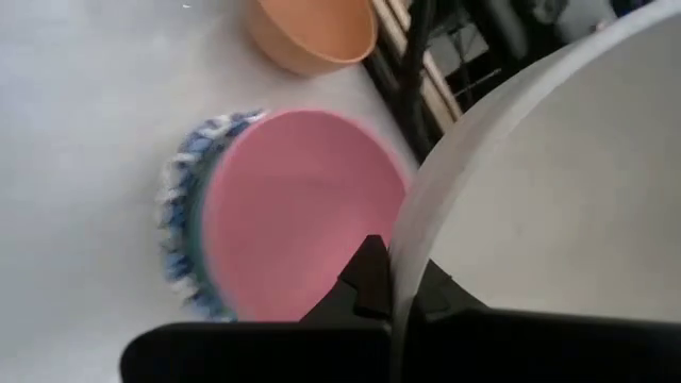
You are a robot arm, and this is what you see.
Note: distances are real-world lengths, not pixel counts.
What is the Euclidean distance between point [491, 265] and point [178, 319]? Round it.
23 cm.
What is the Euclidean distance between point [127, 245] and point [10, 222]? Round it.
7 cm.
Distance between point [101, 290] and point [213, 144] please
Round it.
13 cm.
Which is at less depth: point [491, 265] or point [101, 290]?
Point [491, 265].
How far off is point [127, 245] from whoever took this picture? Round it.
26 cm.
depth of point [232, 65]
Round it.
36 cm.
